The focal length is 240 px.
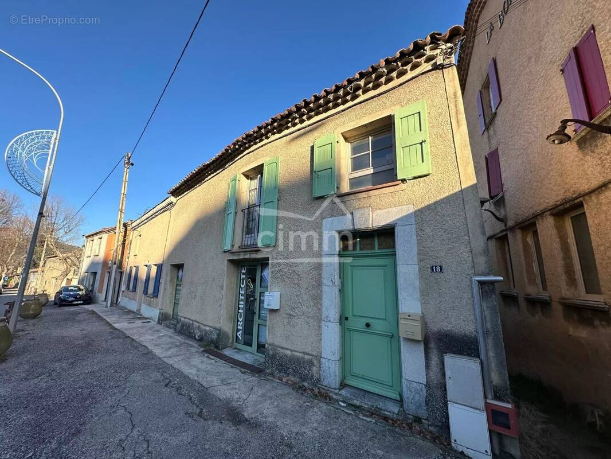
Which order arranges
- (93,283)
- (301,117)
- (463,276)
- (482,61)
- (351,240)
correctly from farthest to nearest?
(93,283), (482,61), (301,117), (351,240), (463,276)

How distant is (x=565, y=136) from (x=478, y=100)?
5.08 metres

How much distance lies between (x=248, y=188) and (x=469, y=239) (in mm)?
4901

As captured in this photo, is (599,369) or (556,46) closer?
(599,369)

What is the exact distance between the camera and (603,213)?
310 centimetres

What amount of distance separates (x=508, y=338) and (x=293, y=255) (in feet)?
17.2

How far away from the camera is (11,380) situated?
12.5 feet

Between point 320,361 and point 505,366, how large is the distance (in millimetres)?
2265

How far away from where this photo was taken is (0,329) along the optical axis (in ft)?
15.5

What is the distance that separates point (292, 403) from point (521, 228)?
5519 mm

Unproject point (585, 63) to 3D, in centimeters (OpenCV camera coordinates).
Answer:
(393, -233, 336)

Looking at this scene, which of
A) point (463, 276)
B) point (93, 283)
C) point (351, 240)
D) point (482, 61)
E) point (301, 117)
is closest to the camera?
point (463, 276)

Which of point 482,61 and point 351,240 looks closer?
point 351,240

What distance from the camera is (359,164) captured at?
4188 millimetres

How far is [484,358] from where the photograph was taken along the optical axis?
2549mm

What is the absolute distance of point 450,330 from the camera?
279 centimetres

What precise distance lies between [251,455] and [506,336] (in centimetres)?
593

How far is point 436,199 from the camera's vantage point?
10.2 feet

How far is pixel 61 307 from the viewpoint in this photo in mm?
14234

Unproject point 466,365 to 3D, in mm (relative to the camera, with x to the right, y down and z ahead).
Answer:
(1718, 1448, 2562)

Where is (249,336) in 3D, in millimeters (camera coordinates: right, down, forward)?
(-1276, 2441, 5477)

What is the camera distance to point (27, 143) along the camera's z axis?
6652 mm

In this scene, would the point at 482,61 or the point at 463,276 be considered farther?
the point at 482,61
